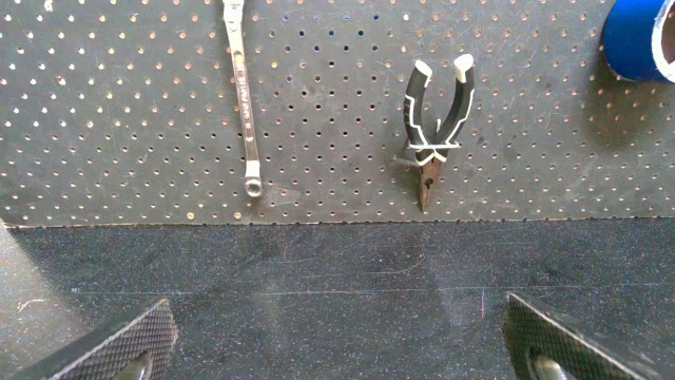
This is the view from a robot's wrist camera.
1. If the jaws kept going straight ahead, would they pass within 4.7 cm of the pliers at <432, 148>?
No.
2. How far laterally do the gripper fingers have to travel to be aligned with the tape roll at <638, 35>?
Right: 23.4 cm.
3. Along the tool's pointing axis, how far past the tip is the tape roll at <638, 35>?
~24.8 cm.
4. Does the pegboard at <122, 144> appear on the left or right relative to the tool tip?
Left.
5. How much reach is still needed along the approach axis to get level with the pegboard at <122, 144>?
~23.8 cm.
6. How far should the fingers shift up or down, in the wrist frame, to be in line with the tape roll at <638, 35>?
Up: 6.4 cm.
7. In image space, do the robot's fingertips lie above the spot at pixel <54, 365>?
Yes.
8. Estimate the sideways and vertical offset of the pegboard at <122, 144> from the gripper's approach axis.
Left: 22.2 cm and down: 3.5 cm.
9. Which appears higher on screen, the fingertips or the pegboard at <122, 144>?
The pegboard at <122, 144>.
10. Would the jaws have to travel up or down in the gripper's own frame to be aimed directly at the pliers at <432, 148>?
Down.
